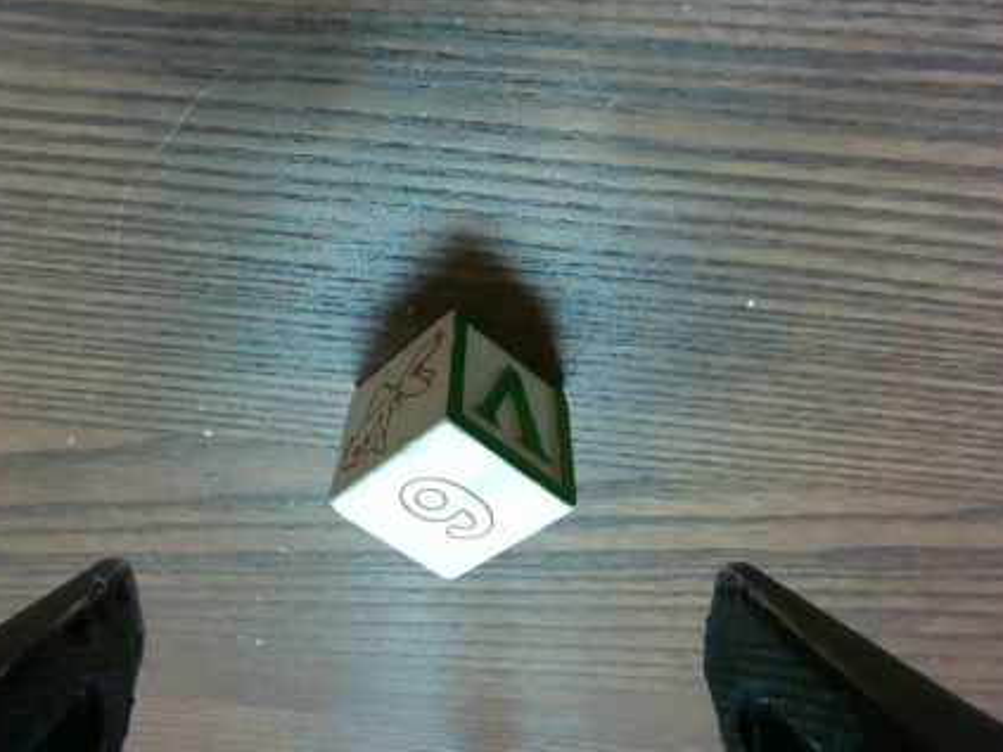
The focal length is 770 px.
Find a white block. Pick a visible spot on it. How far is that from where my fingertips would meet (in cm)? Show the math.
Where the fingertips would meet: at (418, 604), depth: about 9.5 cm
White block: at (456, 459), depth: about 12.0 cm
Forward = object depth - fingertip depth = 12.0 - 9.5 = 2.5 cm
Right of the fingertips: about 0.6 cm
Down from the fingertips: about -1.3 cm
Straight-line distance = sqrt(forward^2 + right^2 + down^2) = sqrt(2.5^2 + 0.6^2 + (-1.3)^2) = 2.9 cm
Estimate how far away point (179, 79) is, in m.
0.118
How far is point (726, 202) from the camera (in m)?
0.123
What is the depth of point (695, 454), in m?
0.158
